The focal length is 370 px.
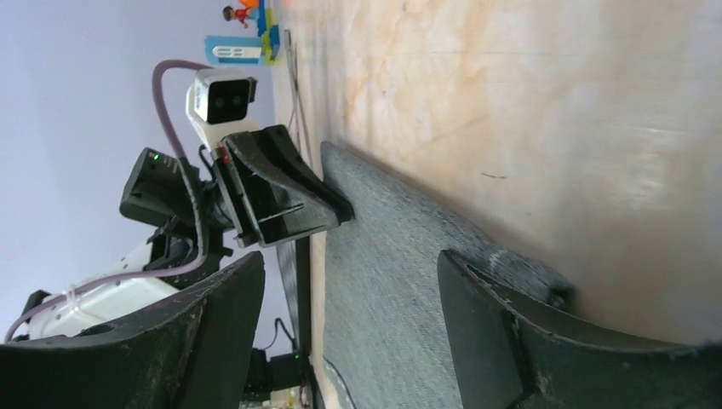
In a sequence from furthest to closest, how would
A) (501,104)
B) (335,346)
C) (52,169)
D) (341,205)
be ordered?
(52,169)
(335,346)
(341,205)
(501,104)

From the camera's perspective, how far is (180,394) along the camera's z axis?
3.07 inches

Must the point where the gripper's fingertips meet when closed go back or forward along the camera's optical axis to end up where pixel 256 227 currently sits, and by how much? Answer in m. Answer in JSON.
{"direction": "forward", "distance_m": 0.155}

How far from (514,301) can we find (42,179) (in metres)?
0.94

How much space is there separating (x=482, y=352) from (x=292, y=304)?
22.53 inches

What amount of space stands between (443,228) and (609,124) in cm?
7.8

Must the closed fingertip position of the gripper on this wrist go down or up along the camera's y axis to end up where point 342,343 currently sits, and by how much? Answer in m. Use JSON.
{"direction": "down", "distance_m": 0.111}

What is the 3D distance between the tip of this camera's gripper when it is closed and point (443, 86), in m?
0.08

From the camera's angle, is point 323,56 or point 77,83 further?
point 77,83

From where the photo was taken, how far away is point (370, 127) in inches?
9.34

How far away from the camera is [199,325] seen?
3.41 inches

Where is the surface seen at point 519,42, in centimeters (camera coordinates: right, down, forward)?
(4.7, -4.9, 10.8)

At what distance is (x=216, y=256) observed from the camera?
0.40 meters

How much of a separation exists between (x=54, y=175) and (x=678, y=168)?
95.7cm

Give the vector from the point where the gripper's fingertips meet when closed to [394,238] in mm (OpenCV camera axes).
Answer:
(22, -3, 55)

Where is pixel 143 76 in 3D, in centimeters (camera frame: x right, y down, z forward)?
(-44.1, -26.4, 73.7)

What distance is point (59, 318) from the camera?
1.383 ft

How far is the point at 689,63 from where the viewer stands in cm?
6.9

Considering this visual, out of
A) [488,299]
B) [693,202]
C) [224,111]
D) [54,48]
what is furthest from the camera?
[54,48]

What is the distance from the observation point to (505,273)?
0.390 feet

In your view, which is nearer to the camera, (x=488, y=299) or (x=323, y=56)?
(x=488, y=299)

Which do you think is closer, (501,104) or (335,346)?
(501,104)

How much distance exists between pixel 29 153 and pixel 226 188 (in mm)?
677

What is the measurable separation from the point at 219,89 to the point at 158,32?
55.7 centimetres

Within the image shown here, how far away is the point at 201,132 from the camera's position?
321 mm

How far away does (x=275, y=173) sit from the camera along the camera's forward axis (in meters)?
0.30

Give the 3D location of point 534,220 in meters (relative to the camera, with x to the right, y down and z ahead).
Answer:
(0.052, 0.004, 0.111)
